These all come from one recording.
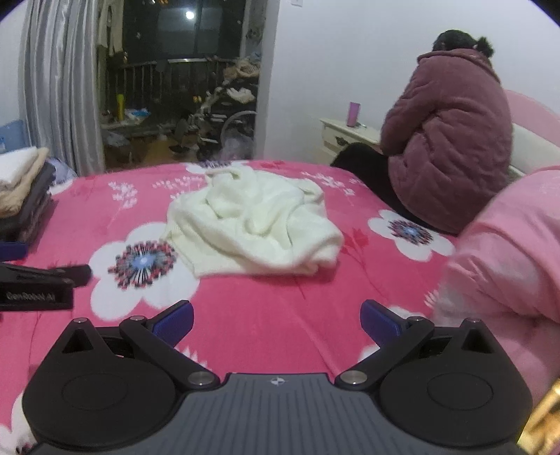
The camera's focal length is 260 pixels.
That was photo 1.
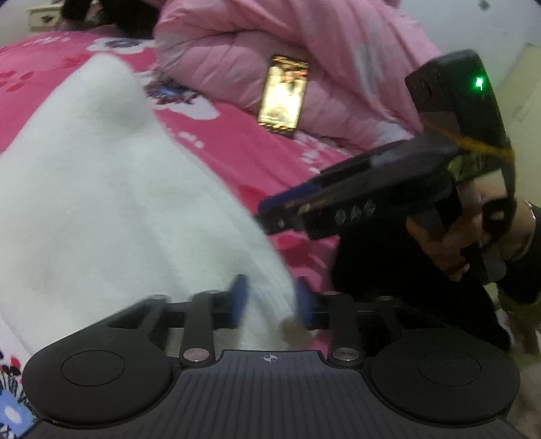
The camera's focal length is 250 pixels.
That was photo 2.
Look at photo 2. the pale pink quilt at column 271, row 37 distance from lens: 38 centimetres
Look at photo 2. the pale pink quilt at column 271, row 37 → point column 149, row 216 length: 42 centimetres
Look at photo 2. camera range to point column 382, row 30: 35 centimetres
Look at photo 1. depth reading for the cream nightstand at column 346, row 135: 138 centimetres
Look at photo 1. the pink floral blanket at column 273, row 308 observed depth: 37 centimetres
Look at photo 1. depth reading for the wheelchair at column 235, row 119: 193 centimetres
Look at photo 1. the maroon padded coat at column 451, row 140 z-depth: 54 centimetres
